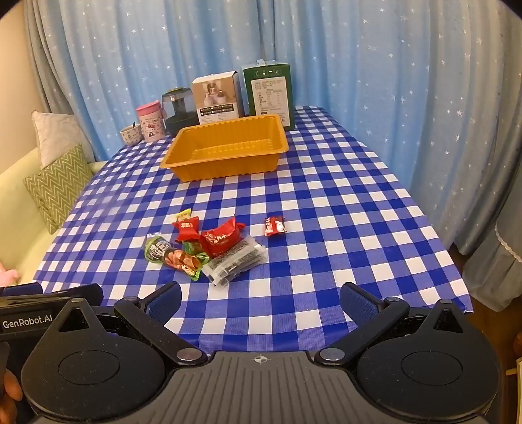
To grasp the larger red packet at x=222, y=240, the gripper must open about 37 millimeters.
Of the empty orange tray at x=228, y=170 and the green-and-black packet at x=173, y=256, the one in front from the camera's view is the green-and-black packet.
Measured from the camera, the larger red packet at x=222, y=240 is 336 millimeters away.
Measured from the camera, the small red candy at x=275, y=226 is 376 millimeters away.
